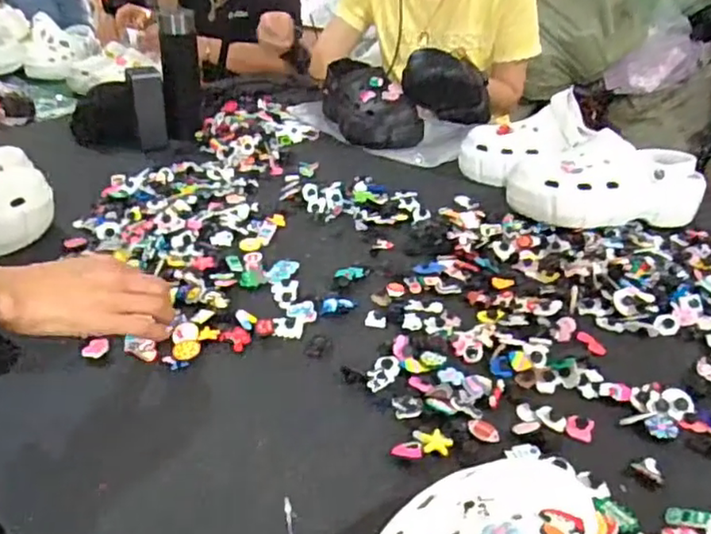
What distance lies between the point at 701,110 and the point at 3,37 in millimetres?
2279

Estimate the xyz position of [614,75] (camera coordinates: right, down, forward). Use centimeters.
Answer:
(99.6, -73.3, 244.2)

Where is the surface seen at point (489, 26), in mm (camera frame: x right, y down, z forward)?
(276, -496, 1312)

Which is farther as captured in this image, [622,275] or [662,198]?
[662,198]

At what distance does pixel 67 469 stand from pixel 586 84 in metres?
2.456

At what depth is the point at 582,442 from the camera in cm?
51.9

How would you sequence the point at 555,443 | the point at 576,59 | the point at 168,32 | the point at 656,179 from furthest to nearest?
the point at 576,59
the point at 168,32
the point at 656,179
the point at 555,443

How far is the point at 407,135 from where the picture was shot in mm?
1070

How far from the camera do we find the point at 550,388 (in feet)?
1.881

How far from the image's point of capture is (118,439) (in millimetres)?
513

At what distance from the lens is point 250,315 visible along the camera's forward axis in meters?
0.648

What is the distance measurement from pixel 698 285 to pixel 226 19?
1496 mm

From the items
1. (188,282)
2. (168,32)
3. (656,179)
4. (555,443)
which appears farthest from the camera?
(168,32)

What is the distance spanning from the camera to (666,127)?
219.7 cm

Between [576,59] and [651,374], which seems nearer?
[651,374]

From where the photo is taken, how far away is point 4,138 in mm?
1121

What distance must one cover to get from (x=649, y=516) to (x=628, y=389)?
13.3 centimetres

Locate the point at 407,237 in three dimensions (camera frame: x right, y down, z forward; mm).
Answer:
(66, -38, 810)

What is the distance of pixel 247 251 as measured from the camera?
0.775 meters

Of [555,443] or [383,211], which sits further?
[383,211]

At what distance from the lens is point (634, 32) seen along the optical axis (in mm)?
2344

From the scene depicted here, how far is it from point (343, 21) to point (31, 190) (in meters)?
0.858

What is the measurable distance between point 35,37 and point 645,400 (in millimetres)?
1877
